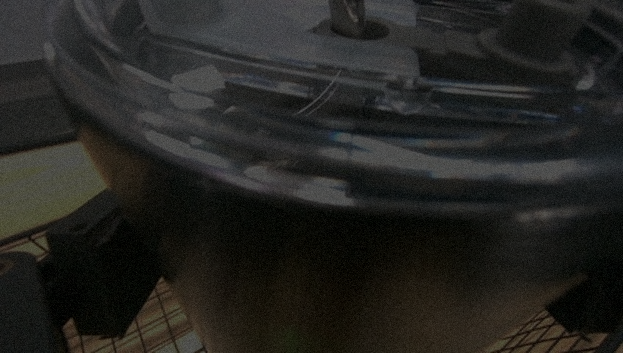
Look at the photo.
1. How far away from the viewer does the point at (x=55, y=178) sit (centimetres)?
23.6 cm
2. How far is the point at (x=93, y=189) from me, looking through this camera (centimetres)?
23.1 cm
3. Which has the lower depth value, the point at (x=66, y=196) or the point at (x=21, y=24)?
The point at (x=66, y=196)
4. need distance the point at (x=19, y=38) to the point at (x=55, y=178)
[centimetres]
145.4 cm
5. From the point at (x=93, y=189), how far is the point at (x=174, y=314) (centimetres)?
11.9 cm
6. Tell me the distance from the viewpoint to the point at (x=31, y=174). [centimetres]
23.7 cm
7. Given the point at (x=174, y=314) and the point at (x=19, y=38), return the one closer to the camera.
The point at (x=174, y=314)
